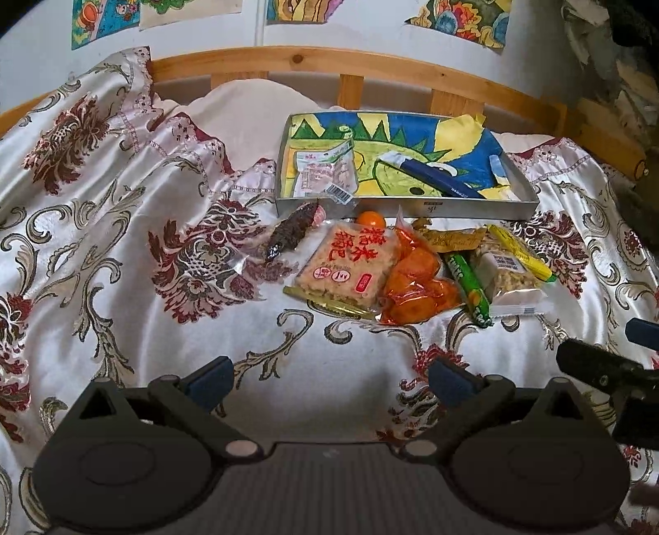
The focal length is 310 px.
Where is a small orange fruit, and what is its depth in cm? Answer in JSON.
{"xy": [371, 218], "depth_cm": 32.7}
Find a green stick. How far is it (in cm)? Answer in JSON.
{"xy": [470, 284], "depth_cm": 24.1}
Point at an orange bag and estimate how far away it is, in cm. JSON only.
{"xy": [416, 284], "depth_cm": 22.9}
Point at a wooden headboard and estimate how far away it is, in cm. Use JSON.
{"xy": [330, 62], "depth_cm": 46.2}
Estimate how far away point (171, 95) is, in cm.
49.2
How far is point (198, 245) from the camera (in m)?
0.287
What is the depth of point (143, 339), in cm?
20.1
